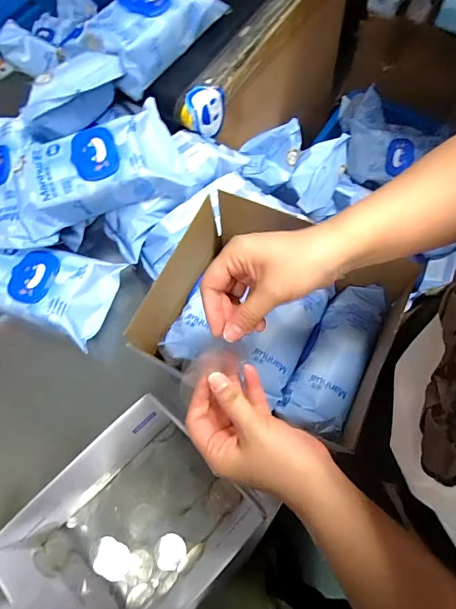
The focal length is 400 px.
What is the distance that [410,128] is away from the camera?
1012 millimetres

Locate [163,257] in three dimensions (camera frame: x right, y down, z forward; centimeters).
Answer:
(-9.3, -6.8, 57.6)

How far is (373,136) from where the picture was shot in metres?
0.902

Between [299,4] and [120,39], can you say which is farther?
[299,4]

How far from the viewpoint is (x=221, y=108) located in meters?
0.657

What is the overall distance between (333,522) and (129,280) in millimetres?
487

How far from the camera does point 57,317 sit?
55.9 cm

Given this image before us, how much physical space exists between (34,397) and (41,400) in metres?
0.010

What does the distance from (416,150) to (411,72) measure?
299 mm

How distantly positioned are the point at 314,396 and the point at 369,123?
2.473 feet

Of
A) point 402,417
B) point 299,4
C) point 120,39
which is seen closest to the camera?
point 402,417

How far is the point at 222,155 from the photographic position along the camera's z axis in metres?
0.621

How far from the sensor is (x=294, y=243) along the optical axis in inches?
12.26

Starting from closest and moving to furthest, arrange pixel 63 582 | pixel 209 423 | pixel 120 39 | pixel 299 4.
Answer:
pixel 209 423
pixel 63 582
pixel 120 39
pixel 299 4

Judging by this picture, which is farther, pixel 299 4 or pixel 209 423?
pixel 299 4

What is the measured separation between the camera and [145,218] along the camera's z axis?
599mm

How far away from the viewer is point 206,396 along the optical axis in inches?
13.15

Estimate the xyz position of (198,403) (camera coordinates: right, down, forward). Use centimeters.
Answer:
(-2.5, 8.2, 33.0)

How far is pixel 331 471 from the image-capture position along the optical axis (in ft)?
0.967

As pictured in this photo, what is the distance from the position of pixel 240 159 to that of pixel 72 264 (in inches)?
11.92

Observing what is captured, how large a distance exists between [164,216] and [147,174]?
0.238 feet

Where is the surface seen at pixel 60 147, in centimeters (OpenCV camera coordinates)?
(-23.7, -22.3, 56.5)

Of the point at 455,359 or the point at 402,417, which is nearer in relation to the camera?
the point at 455,359
